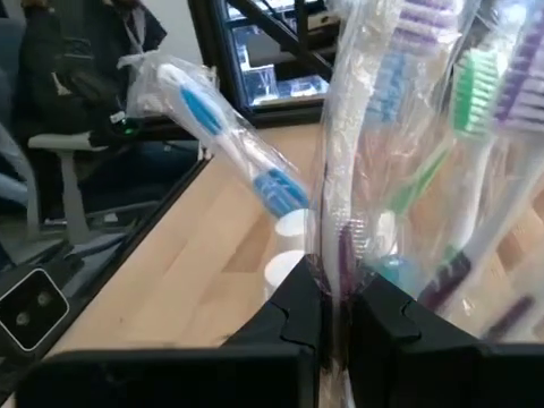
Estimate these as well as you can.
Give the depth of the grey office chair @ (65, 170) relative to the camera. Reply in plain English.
The grey office chair @ (65, 170) has a depth from the camera of 110.9cm.
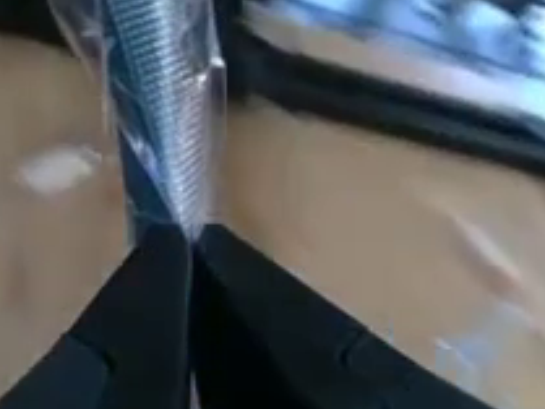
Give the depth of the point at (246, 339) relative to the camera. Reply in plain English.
The point at (246, 339) has a depth from the camera of 7.7cm.
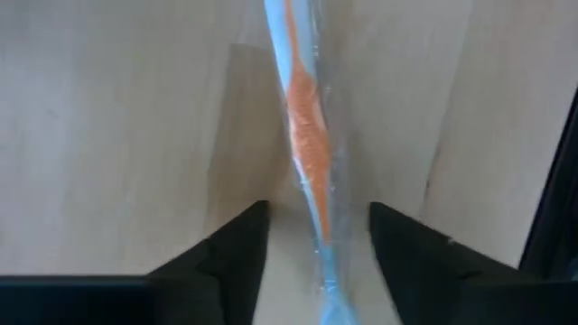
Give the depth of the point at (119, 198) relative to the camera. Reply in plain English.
The point at (119, 198) has a depth from the camera of 9.9cm.
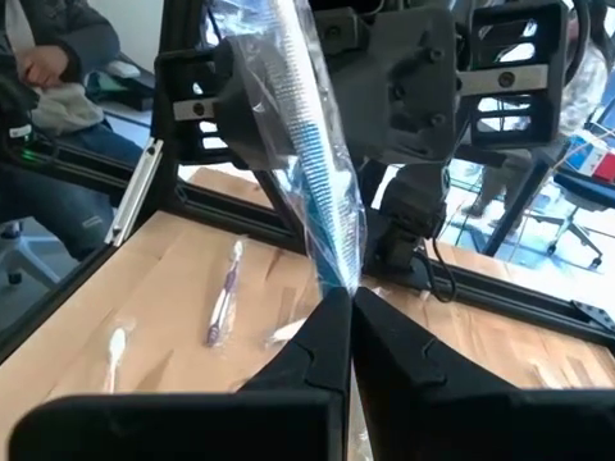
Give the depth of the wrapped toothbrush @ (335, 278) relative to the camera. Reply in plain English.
The wrapped toothbrush @ (335, 278) has a depth from the camera of 10.4cm.
